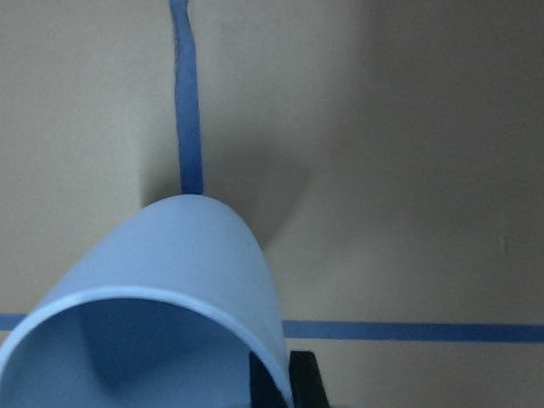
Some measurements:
| range to the point at 289,402 | 13.1 centimeters |
| the point at 416,355 z-depth | 30.1 centimeters |
| the point at 284,200 depth estimate | 26.9 centimeters |
| the point at 435,97 z-depth | 25.2 centimeters |
